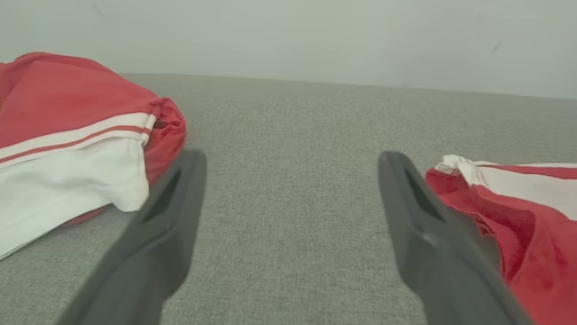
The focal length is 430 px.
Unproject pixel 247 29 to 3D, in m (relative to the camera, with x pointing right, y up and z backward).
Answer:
(-0.059, 0.192, -0.610)

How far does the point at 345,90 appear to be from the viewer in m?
0.444

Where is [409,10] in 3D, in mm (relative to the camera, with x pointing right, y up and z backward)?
(164, 209, -584)

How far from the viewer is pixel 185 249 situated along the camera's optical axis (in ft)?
0.293

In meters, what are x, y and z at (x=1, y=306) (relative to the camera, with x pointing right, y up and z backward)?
(-0.153, -0.077, -0.221)

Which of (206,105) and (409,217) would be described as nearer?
(409,217)

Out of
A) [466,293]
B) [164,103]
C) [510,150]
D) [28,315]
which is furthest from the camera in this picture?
[510,150]

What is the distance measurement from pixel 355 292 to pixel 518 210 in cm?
9.8

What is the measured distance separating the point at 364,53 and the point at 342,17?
62 mm

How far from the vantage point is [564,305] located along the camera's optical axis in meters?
0.192

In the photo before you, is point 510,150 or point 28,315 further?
point 510,150

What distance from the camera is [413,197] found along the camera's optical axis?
0.095 metres

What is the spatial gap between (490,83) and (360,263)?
0.495m

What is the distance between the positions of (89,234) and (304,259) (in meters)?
0.132

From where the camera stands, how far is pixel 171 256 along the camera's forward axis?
0.084 m

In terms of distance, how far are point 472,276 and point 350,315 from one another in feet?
0.515

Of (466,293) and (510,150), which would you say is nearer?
(466,293)

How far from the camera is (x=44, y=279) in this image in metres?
0.235

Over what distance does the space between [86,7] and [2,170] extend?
43.0cm

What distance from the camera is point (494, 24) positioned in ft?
1.931

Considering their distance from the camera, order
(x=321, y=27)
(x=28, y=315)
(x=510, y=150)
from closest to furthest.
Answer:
1. (x=28, y=315)
2. (x=510, y=150)
3. (x=321, y=27)

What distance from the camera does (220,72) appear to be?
25.31 inches

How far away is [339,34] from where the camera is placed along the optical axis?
0.607 metres
